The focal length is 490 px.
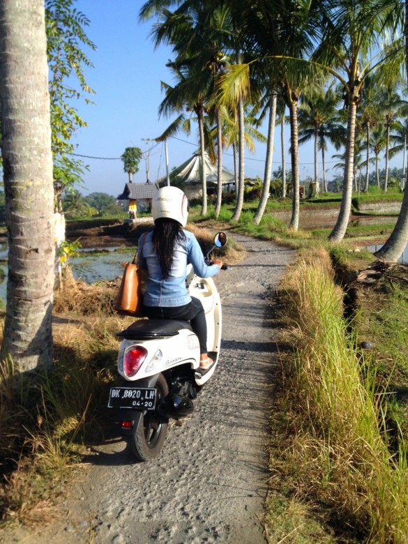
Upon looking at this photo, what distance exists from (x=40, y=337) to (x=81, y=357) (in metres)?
0.75

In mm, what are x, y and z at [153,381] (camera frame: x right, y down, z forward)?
(-346, 746, 3305)

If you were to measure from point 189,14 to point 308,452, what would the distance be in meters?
23.8

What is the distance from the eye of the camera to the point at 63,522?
2.85 metres

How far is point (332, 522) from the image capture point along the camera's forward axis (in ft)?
9.02

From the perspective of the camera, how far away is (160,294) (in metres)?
3.80

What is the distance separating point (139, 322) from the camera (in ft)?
11.9

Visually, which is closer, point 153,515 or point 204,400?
point 153,515

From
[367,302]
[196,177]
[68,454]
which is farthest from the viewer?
[196,177]

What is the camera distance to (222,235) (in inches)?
161

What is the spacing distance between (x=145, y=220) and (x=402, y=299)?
30858 mm

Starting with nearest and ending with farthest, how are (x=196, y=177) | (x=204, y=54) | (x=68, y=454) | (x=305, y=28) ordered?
(x=68, y=454) → (x=305, y=28) → (x=204, y=54) → (x=196, y=177)

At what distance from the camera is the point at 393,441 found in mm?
4035

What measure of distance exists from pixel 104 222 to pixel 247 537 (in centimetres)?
4056

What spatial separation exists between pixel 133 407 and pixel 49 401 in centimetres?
107

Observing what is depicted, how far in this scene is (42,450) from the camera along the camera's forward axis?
11.2 ft

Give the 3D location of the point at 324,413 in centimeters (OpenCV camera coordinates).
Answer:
(89, 105, 359)

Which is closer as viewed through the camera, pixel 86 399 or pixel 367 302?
pixel 86 399

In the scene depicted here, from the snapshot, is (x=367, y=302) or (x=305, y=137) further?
(x=305, y=137)

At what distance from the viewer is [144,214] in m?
46.0

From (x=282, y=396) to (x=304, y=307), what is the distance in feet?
6.31

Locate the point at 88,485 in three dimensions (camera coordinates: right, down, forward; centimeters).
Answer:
(-76, 140, 319)

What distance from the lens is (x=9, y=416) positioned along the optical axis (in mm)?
3619
